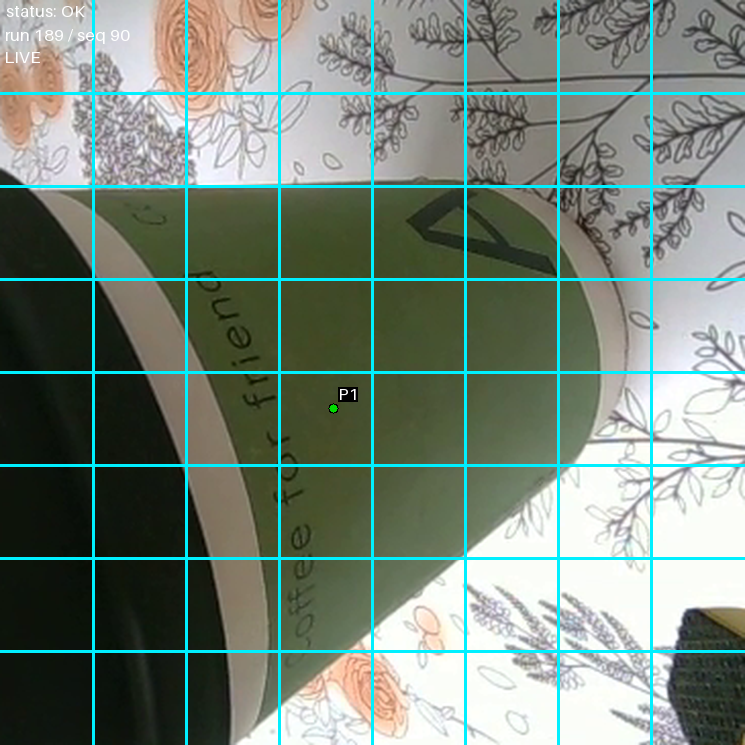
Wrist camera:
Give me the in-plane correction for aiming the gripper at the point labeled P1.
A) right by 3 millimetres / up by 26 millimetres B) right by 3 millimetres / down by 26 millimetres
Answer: A
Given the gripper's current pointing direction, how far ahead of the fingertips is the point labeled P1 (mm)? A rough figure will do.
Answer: 11 millimetres.
